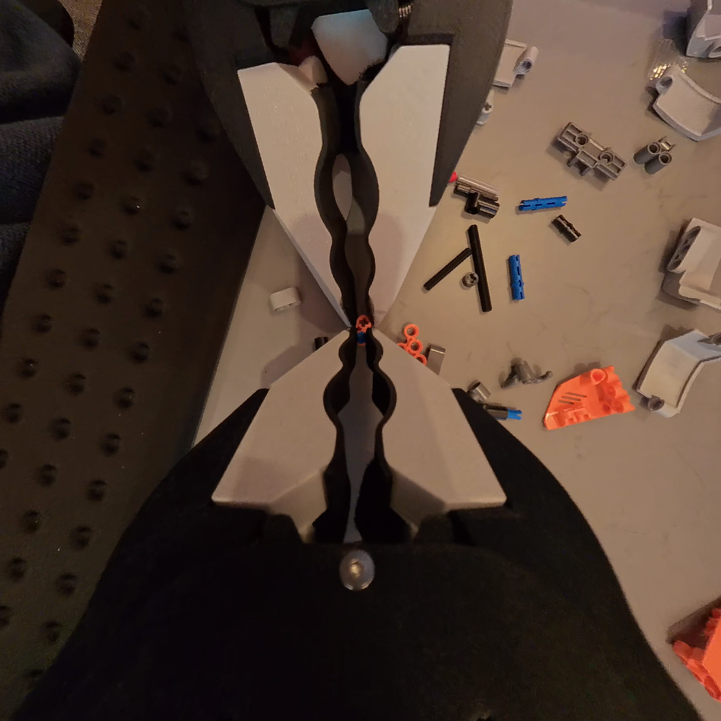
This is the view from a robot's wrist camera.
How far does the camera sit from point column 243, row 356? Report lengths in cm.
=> The camera is 16.2 cm from point column 243, row 356.
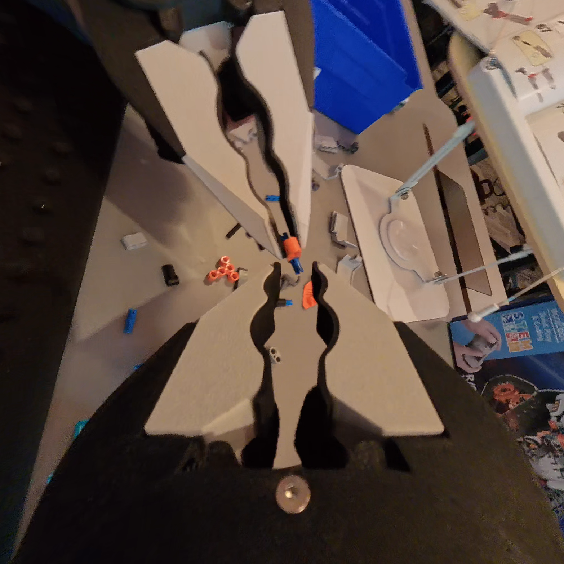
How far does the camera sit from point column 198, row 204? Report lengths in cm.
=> The camera is 26.3 cm from point column 198, row 204.
